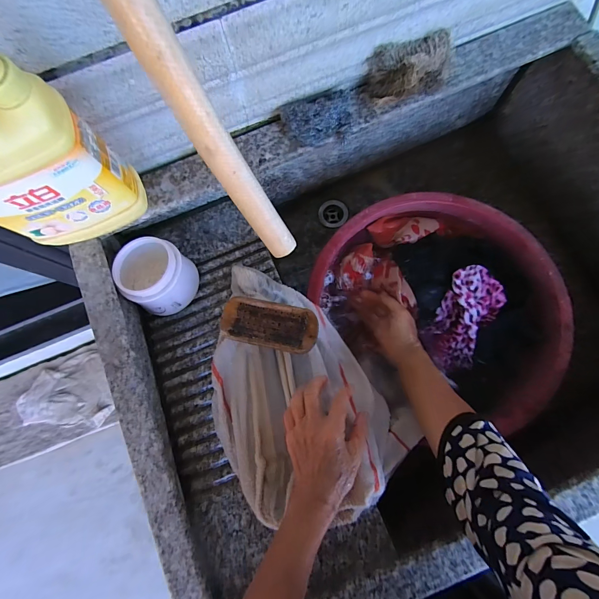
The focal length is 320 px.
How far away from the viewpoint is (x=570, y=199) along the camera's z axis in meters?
0.560

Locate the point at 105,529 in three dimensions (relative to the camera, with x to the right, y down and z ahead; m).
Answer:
(-0.662, 0.784, 1.092)

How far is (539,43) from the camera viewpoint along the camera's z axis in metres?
0.450

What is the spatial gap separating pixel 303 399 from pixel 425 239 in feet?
1.059

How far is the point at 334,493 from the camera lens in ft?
1.103

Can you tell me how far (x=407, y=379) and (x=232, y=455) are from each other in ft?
0.835

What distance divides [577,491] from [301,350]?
1.098ft

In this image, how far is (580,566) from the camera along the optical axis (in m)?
0.203

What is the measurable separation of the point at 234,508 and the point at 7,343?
966 mm

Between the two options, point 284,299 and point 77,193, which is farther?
point 284,299

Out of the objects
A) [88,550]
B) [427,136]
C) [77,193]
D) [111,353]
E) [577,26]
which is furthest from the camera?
[88,550]

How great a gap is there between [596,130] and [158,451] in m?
0.755

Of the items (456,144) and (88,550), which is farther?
(88,550)

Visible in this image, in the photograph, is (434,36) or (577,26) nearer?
(434,36)

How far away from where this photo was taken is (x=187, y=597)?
1.120 feet

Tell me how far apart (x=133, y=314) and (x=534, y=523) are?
0.503m

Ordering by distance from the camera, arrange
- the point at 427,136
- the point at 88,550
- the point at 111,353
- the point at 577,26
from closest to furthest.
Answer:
the point at 111,353 → the point at 577,26 → the point at 427,136 → the point at 88,550

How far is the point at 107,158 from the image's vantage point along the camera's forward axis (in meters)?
0.335

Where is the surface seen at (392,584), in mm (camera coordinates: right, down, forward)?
(98, 298, 334)

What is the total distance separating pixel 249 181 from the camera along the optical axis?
220mm

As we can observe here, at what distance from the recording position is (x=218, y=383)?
432 millimetres

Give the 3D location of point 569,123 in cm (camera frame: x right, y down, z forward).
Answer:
(43.1, -28.2, 51.1)

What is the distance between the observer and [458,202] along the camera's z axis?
0.505 metres
